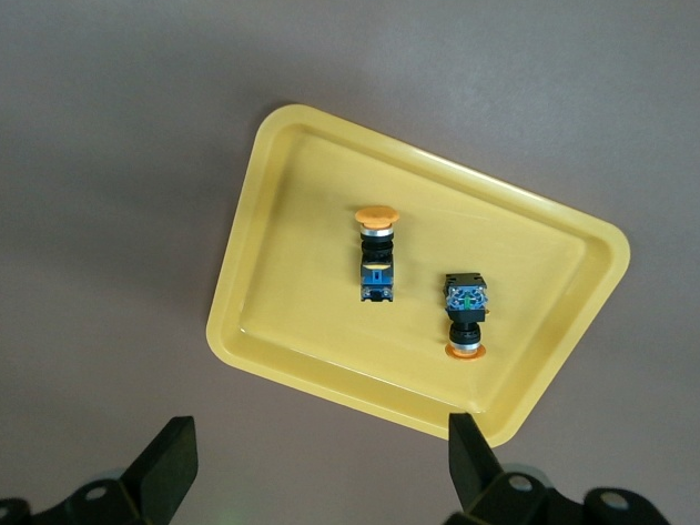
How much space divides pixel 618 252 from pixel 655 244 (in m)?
0.053

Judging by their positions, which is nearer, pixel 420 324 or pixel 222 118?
pixel 222 118

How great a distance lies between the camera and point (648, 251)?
0.384 m

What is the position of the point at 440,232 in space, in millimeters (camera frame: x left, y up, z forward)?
(-83, 27, 395)

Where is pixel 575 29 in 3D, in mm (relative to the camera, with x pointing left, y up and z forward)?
(-173, 180, 328)

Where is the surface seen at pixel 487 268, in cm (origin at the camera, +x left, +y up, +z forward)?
(-12.9, -0.5, 40.3)

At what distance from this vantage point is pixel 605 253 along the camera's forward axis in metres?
0.369

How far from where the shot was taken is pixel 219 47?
13.94 inches

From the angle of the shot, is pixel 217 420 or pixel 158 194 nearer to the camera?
pixel 158 194

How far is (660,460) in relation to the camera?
46.5cm

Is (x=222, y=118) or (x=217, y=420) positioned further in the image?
(x=217, y=420)

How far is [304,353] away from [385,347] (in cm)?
8.6

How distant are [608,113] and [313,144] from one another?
24.5cm

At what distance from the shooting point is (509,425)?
0.435 metres

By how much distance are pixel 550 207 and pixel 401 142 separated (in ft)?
0.441

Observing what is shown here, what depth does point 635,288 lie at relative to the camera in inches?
15.68

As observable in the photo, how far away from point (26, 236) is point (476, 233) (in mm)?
447

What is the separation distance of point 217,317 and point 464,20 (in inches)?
13.23

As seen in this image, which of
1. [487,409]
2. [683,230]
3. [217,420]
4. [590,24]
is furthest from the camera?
[217,420]

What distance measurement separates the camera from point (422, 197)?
0.384 metres

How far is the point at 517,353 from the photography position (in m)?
0.435

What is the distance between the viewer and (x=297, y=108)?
0.338 metres

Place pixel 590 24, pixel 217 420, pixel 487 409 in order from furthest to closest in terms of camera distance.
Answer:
pixel 217 420 > pixel 487 409 > pixel 590 24
